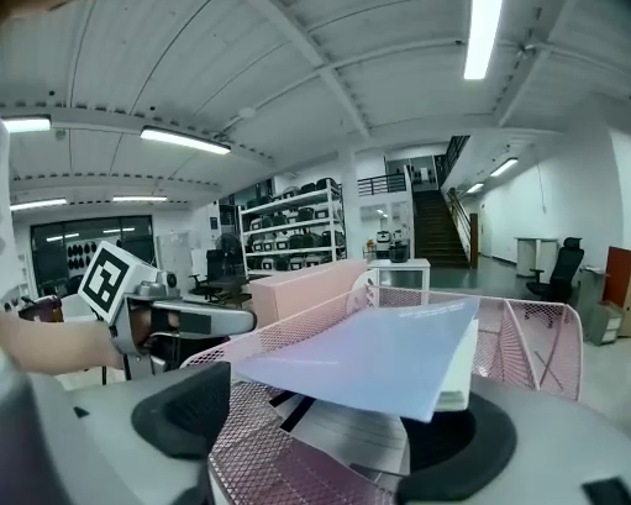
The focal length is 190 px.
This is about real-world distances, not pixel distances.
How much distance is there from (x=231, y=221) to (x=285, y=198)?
4784 mm

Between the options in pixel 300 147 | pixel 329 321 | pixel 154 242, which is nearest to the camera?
pixel 329 321

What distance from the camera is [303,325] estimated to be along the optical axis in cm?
22.8

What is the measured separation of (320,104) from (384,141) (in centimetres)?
115.5

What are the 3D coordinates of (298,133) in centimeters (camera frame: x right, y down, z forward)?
(-27.4, -193.3, 280.2)

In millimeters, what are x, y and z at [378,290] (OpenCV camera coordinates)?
(121, 72, 341)

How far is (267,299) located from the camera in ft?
0.726

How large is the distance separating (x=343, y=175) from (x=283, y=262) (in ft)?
6.068

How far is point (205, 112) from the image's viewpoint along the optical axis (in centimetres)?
186.7

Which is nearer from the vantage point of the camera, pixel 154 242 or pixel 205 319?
pixel 205 319

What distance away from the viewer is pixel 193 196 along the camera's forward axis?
4704 millimetres

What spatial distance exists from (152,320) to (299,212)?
10.038 feet

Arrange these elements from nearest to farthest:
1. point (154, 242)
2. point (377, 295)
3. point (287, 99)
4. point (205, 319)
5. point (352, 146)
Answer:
point (205, 319) → point (377, 295) → point (287, 99) → point (352, 146) → point (154, 242)

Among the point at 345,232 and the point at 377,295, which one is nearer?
the point at 377,295

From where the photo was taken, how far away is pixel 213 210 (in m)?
6.364

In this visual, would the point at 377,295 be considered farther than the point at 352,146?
No

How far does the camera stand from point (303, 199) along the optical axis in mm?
3036

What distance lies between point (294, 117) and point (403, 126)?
5.307 feet

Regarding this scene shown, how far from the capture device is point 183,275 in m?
4.826

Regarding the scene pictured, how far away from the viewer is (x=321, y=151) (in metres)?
3.141

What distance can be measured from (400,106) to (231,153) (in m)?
2.674

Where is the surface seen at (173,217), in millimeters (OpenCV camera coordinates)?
(-4432, -1177, 5024)

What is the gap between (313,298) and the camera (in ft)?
0.841
